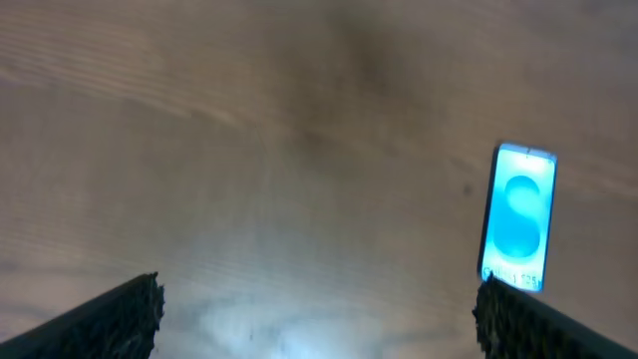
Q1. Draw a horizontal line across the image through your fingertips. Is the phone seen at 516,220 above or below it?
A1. Above.

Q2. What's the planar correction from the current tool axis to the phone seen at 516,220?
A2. 0.225 metres to the right / 0.134 metres down.

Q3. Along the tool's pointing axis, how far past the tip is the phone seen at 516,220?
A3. 0.242 metres.

